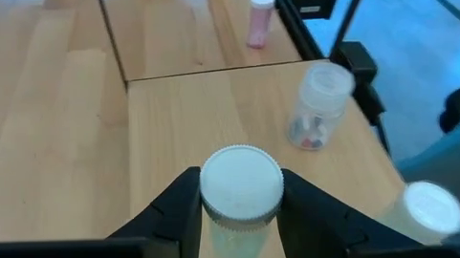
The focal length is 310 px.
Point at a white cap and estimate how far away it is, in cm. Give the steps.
Position in the image: (241, 175)
Opposite edges: (241, 145), (241, 228)
Apparent span = 228 - 145 = 83 px
True span ≈ 2.8 cm
Depth = focal length · true span / apparent span = 310 · 2.8 / 83 = 10.5 cm
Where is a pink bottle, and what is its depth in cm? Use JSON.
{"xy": [262, 0], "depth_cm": 34.7}
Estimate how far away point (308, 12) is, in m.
0.720
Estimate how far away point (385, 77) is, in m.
1.510
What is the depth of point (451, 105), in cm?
70.3
